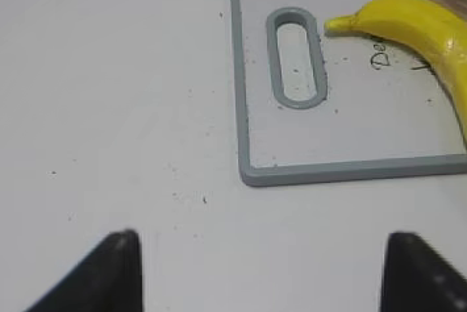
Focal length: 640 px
Is the fingertip distance to the cutting board at (258, 166) shorter than 70 cm? Yes.
